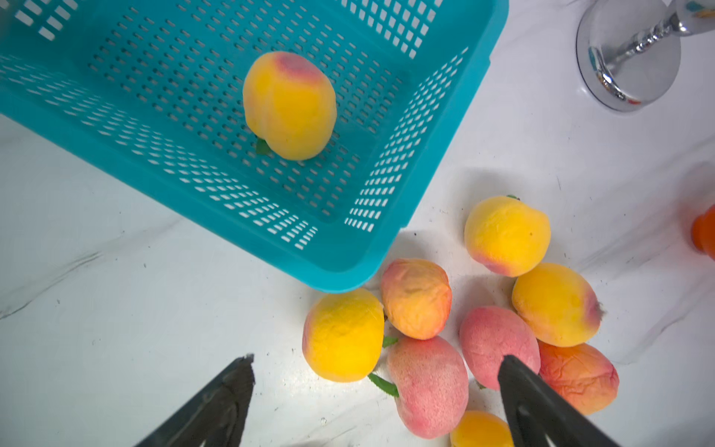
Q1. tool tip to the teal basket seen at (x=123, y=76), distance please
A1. 31.7cm

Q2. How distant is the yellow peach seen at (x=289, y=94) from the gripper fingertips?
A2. 18.1cm

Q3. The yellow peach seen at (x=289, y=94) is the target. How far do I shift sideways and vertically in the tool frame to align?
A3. left 6.0cm, up 8.5cm

